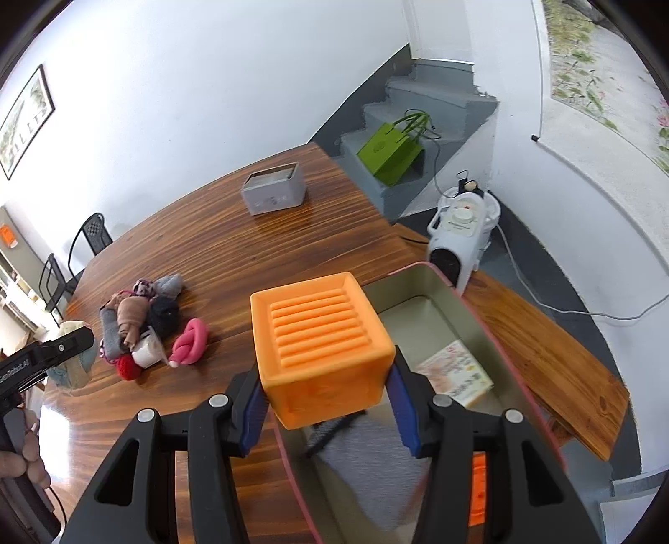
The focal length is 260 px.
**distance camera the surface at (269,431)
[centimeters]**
21.8 centimeters.

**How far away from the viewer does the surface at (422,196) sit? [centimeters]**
116.0 centimeters.

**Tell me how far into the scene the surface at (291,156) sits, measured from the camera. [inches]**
25.5 inches.

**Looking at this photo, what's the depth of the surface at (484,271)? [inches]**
44.5 inches.

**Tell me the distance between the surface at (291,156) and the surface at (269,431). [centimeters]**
66.3 centimeters.

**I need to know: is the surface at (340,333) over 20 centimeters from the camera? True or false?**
False.

